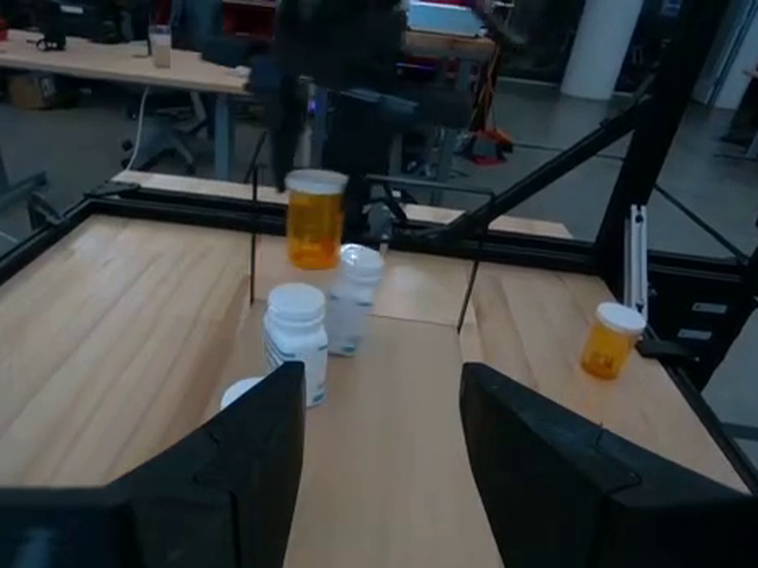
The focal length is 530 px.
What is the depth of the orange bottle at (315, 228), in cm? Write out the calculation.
Physical size ≈ 7.6 cm
Edge pixels: (315, 171), (315, 269)
Apparent size = 269 − 171 = 98 px
Depth = focal length × physical size ÷ apparent size = 530 × 7.6 ÷ 98 = 41.1 cm
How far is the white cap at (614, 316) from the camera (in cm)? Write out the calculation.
Physical size ≈ 4.6 cm
Edge pixels: (596, 310), (644, 326)
Apparent size = √((644 − 596)² + (326 − 310)²) = 51 px
Depth = focal length × physical size ÷ apparent size = 530 × 4.6 ÷ 51 = 47.8 cm
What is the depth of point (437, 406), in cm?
41.9
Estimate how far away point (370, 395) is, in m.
0.42
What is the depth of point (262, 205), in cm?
80.1
